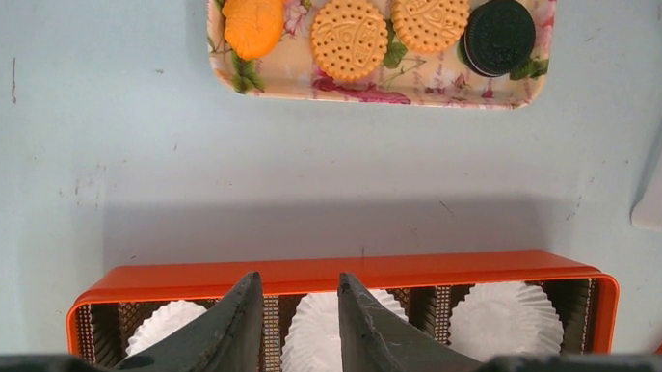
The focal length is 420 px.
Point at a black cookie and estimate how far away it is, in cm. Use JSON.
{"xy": [501, 34], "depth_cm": 25.7}
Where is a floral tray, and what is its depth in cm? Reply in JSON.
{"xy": [422, 79], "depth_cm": 26.7}
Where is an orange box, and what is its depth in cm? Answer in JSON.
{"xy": [146, 283], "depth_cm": 23.0}
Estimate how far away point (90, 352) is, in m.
0.231
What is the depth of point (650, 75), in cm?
29.0
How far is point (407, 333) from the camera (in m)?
0.090
